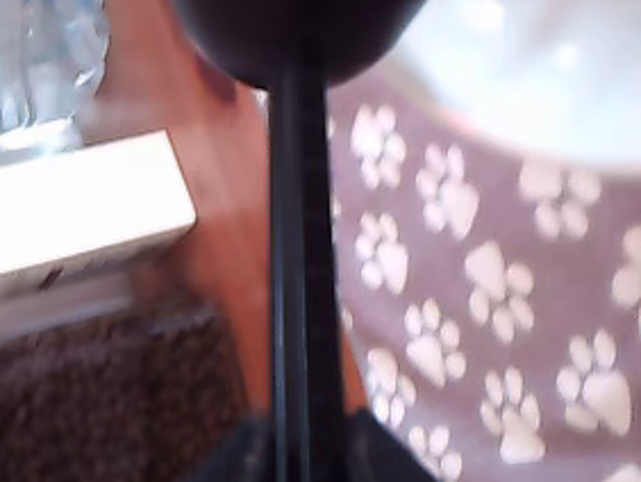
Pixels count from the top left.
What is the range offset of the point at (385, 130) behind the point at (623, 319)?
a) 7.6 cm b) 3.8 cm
a) 7.6 cm
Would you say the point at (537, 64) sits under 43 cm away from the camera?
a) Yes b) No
a) Yes
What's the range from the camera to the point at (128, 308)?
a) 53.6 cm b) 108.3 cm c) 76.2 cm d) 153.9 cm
a) 53.6 cm
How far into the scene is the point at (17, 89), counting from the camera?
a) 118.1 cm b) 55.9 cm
b) 55.9 cm
